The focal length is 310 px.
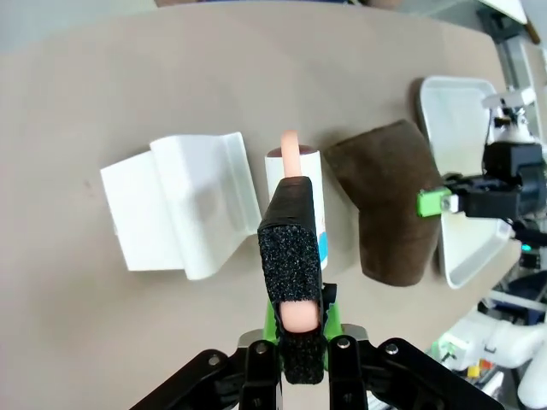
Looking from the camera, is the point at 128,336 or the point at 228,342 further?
the point at 228,342

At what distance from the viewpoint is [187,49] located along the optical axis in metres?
0.294

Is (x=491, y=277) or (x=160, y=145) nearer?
(x=160, y=145)

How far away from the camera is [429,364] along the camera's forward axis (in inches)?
3.36

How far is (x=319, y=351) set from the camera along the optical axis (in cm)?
11.0

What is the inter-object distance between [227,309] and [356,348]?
0.835 feet

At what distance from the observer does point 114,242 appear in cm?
27.7

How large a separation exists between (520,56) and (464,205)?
3.383m

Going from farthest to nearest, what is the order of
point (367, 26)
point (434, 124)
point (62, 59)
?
point (434, 124) → point (367, 26) → point (62, 59)

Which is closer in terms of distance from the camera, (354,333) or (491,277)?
(354,333)

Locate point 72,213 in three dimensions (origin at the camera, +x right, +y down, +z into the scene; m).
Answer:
(-0.195, 0.004, 0.257)

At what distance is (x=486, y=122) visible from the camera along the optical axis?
1.783 feet

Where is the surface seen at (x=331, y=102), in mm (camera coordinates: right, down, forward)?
(73, -136, 373)

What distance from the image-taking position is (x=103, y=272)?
273mm

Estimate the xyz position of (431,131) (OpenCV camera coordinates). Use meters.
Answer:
(0.260, -0.130, 0.456)

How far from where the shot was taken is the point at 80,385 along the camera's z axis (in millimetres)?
261

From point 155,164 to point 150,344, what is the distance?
0.201m

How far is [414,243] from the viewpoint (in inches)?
11.74

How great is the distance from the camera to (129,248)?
27.3 cm

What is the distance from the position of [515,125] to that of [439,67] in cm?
25.7

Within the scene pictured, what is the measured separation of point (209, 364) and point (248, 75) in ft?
1.010

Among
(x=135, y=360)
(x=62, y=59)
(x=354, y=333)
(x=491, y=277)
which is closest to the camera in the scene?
(x=354, y=333)

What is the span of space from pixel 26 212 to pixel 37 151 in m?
0.060
